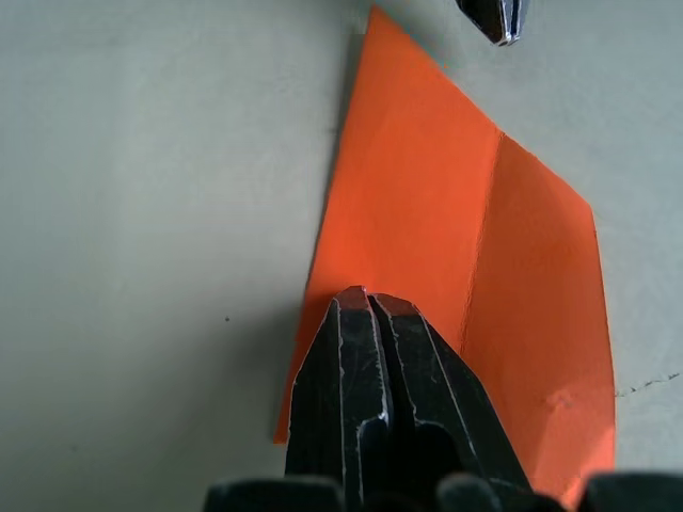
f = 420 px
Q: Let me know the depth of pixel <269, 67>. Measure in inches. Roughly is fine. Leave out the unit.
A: 5
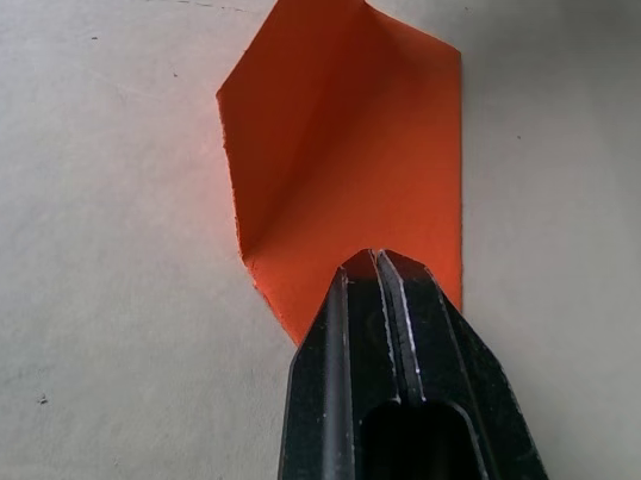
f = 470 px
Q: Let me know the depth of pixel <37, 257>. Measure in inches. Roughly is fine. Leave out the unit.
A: 4
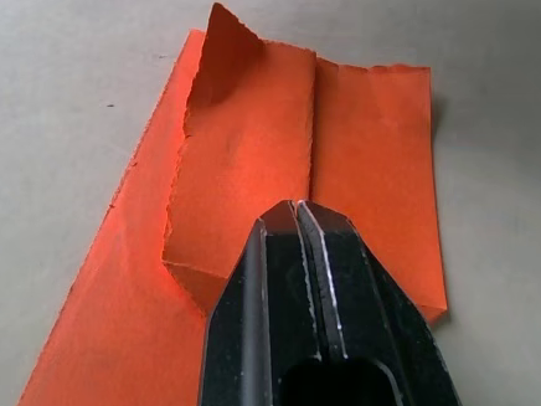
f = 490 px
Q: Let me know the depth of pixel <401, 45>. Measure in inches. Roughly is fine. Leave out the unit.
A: 6
